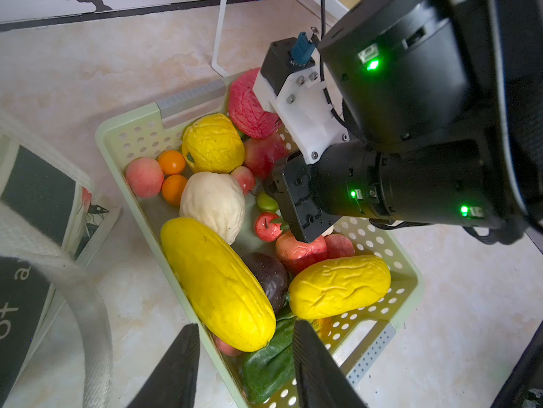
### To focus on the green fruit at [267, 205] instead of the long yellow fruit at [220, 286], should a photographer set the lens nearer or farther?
farther

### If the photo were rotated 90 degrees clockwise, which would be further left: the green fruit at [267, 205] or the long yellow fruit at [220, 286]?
the long yellow fruit

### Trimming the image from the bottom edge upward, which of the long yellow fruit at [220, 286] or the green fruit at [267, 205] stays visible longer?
the green fruit

